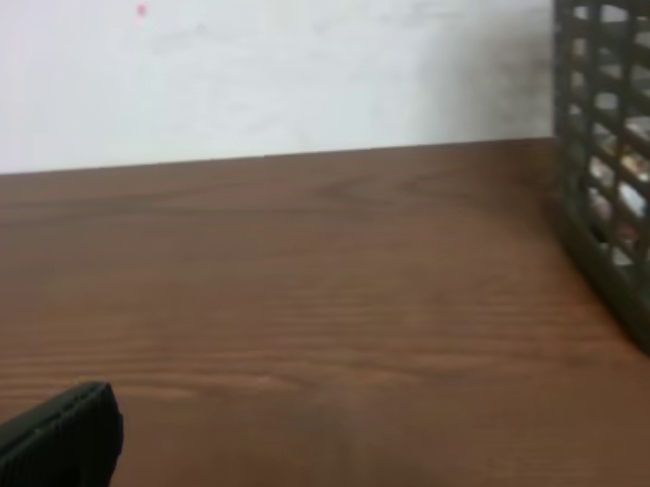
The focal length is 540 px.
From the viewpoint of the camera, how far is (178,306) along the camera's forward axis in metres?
0.41

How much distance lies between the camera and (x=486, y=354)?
0.33 meters

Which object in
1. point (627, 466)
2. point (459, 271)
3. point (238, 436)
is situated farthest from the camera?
point (459, 271)

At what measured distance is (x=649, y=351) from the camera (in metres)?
0.31

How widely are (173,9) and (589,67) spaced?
1.339 feet

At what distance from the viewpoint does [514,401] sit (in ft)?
0.98

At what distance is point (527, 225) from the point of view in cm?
44.9

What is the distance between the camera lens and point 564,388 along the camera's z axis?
0.30 m

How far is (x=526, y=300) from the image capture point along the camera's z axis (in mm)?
371

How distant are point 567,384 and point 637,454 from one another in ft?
0.17

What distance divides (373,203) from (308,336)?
185 millimetres

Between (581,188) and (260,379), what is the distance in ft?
0.82

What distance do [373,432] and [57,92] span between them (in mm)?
503

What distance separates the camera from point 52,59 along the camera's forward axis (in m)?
0.57

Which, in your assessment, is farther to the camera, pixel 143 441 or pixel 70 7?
pixel 70 7

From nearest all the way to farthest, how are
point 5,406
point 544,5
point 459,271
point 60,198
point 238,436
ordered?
point 238,436 < point 5,406 < point 459,271 < point 544,5 < point 60,198

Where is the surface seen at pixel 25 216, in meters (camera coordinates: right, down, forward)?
(-0.289, -0.027, 0.550)

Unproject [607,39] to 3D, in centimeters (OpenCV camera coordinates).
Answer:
(15.3, -11.1, 27.4)

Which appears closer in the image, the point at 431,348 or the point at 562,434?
the point at 562,434

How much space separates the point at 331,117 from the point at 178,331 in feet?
1.03

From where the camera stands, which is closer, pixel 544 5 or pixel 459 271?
pixel 459 271

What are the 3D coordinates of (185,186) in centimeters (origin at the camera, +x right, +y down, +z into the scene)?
(-14.3, -5.9, 57.3)

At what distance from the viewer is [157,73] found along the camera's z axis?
578 millimetres
